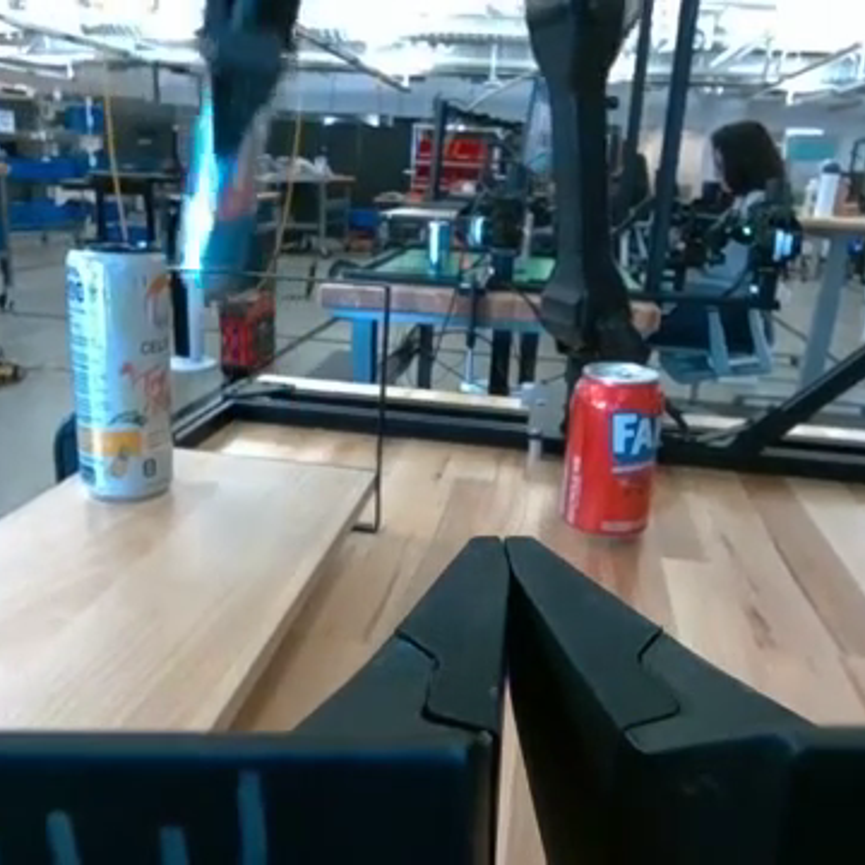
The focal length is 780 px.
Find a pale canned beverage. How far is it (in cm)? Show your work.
Position in the image: (118, 275)
Endpoints: (120, 246), (120, 498)
Apparent size = 498 - 246 = 252 px
Actual size: about 15.4 cm
Depth = focal length * actual size / apparent size = 780 * 15.4 / 252 = 47.7 cm
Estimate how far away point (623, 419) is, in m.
0.544
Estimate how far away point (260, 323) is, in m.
4.680
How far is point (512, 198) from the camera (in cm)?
191.9
